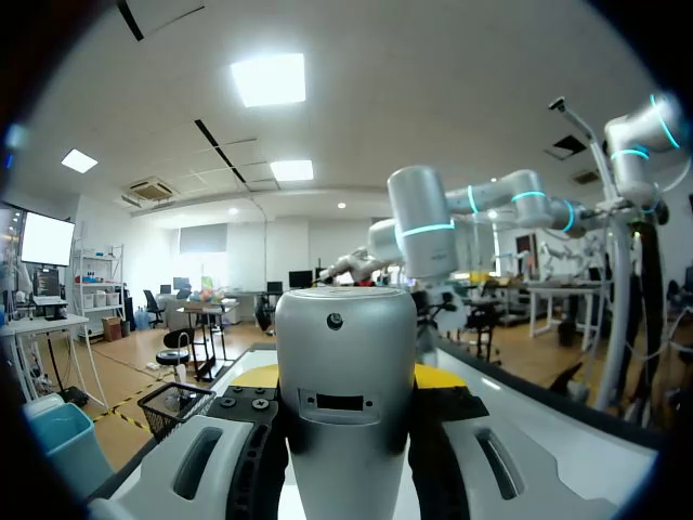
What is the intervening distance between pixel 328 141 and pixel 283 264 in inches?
116.80

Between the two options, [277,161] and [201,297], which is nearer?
[201,297]

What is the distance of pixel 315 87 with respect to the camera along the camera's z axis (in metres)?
1.538

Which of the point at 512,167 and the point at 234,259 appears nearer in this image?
the point at 512,167

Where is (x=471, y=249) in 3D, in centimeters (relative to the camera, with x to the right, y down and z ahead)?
(256.2, -39.4, 444.6)

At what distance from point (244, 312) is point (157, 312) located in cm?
211.9

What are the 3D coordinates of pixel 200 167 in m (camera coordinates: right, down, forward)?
(-2.182, -1.455, 2.552)

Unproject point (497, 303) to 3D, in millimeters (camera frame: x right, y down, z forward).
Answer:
(1433, 353, 1918)

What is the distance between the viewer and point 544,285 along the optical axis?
8.517 feet

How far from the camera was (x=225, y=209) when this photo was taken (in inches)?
162.20

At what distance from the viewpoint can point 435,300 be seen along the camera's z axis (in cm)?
33.9

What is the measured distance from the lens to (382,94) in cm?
167.2

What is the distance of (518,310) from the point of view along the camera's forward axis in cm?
355.1

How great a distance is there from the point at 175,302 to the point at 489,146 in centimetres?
587.4

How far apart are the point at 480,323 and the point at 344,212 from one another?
149.06 inches

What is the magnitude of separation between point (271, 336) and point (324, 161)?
10.234ft

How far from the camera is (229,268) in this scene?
179.24 inches

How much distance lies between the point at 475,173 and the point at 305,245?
3674mm

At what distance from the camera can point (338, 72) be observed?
1.369 m

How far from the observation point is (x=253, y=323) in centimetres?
475.0

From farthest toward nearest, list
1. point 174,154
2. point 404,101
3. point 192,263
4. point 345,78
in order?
point 192,263
point 174,154
point 404,101
point 345,78

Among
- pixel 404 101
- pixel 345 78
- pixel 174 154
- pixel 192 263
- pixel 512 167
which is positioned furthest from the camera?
pixel 192 263

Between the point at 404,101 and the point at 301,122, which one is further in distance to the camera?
the point at 301,122
